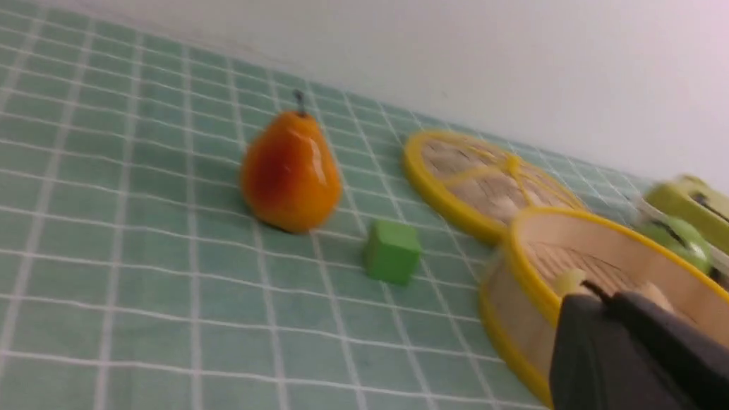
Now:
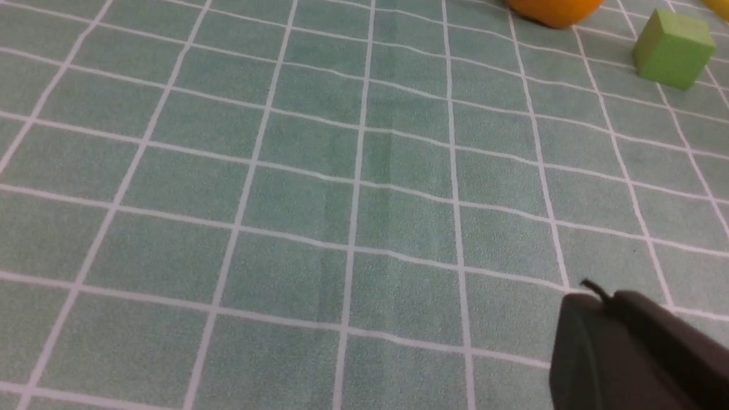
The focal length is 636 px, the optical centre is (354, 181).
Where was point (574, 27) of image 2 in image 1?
[312, 232]
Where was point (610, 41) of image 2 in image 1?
[343, 242]
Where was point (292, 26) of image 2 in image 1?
[31, 253]
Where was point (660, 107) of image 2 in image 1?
[384, 306]
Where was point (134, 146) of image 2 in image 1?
out of view
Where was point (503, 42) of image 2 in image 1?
[248, 253]
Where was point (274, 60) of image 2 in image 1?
[10, 295]
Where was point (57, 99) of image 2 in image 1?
out of view
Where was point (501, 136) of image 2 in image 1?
[243, 355]
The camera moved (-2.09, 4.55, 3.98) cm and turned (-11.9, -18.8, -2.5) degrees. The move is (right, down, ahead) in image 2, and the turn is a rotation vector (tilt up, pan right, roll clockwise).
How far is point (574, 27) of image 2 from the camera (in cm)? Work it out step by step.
Match in image 1: (312, 232)
Lens distortion: small
With the camera's turn undone = (312, 232) rotated by (11.9, 18.8, 2.5) degrees = (526, 100)
Parallax in y = 100 − 27 = 73 px
Pixels from centre = 100 − 181 = -81 px
Depth = (focal length × move down − pixels from centre × move ahead) / parallax = (636 × 4.55 − (-81) × 3.98) / 73 = (2893.8 − (-322.38)) / 73 = 3216.18 / 73 = 44.1 cm
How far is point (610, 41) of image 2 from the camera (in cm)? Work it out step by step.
Match in image 1: (343, 242)
Lens distortion: small
With the camera's turn undone = (343, 242) rotated by (11.9, 18.8, 2.5) degrees = (559, 112)
Parallax in y = 112 − 41 = 71 px
Pixels from centre = 112 − 181 = -69 px
Depth = (focal length × move down − pixels from centre × move ahead) / parallax = (636 × 4.55 − (-69) × 3.98) / 71 = (2893.8 − (-274.62)) / 71 = 3168.42 / 71 = 44.6 cm
